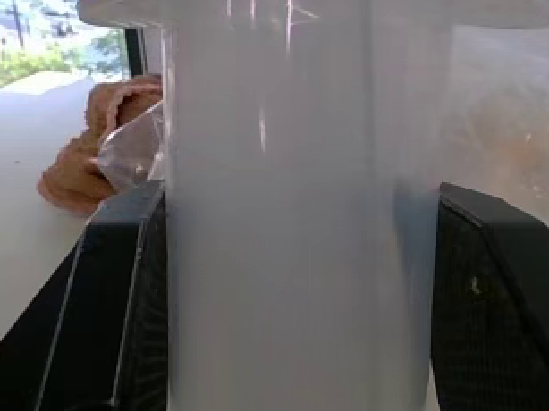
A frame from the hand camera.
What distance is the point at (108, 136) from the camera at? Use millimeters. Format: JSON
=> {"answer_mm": 449}
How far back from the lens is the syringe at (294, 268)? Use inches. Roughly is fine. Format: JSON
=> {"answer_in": 3}
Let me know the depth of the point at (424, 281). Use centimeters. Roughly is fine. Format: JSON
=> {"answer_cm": 9}
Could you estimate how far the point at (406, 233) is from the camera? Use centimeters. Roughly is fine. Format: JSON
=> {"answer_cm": 9}
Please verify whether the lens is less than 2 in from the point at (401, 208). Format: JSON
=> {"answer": false}
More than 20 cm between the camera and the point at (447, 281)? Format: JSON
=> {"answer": false}
